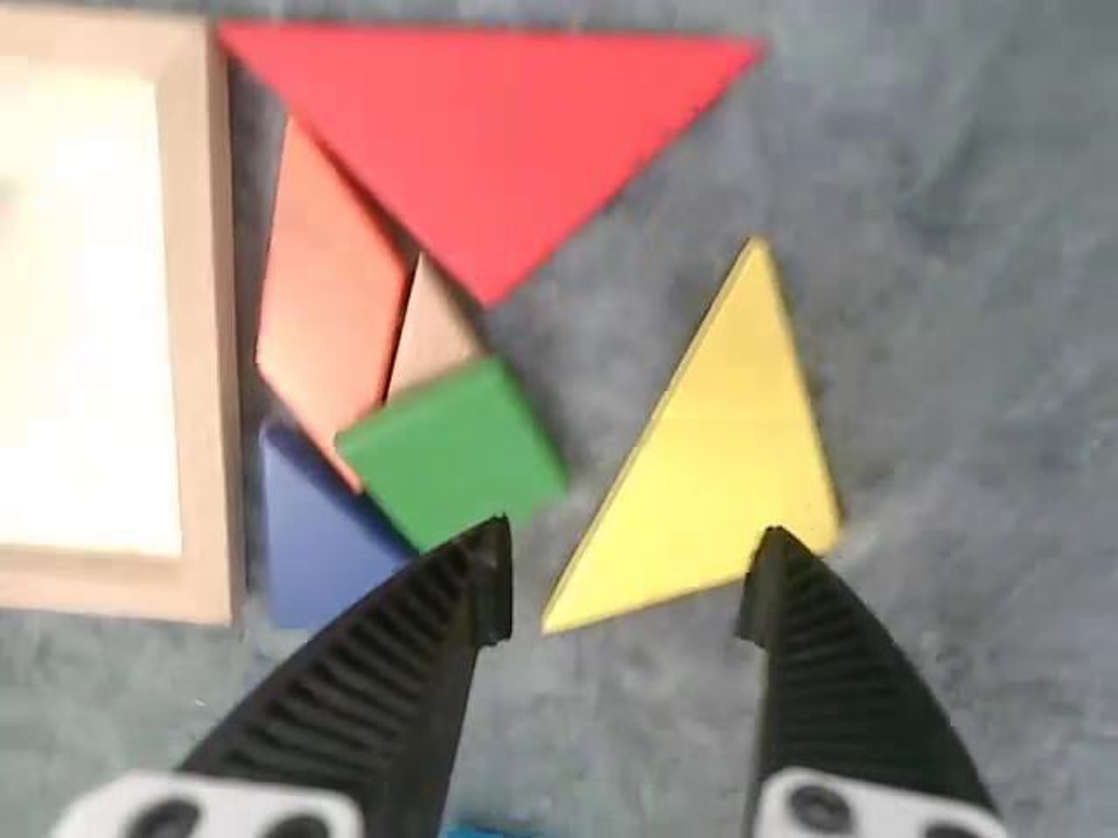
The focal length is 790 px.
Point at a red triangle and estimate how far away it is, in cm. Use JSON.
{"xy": [491, 138], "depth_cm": 14.7}
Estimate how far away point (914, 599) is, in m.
0.182
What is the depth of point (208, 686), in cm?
19.5
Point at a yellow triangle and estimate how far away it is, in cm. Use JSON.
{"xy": [727, 463], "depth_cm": 16.8}
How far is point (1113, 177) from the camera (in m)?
0.151
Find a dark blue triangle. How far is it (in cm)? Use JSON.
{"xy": [336, 545], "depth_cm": 17.0}
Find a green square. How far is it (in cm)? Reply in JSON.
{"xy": [451, 454], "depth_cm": 16.1}
